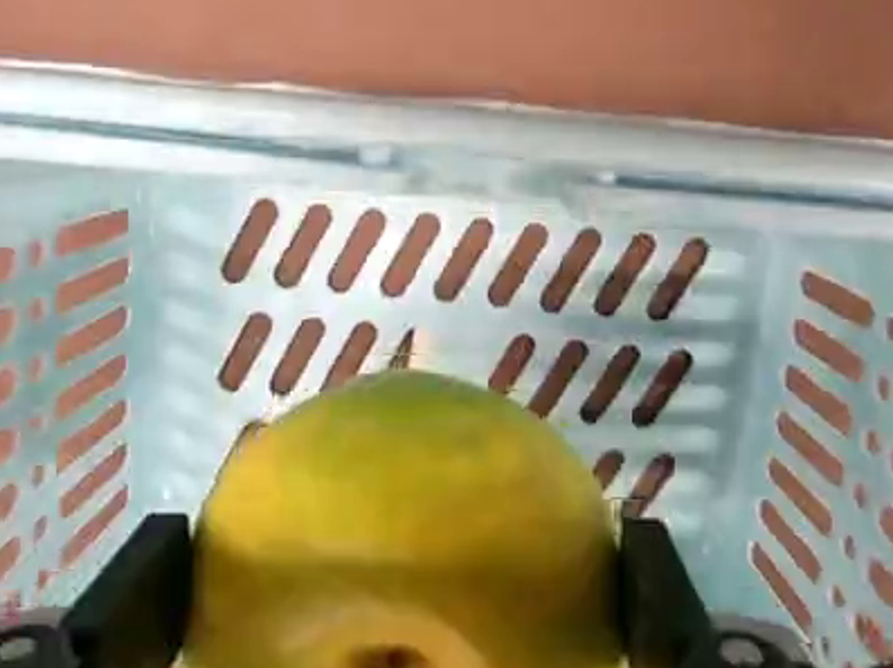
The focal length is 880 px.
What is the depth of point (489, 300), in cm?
35.9
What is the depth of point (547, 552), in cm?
13.2
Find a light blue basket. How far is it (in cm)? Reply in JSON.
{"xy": [25, 291], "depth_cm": 26.8}
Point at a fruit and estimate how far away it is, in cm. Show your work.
Location: (403, 608)
Opposite edges: (196, 579), (612, 579)
Apparent size = 612 - 196 = 416 px
Physical size ≈ 6.5 cm
Distance from the camera = focal length · physical size / apparent size = 880 · 6.5 / 416 = 13.8 cm
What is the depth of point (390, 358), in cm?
36.4
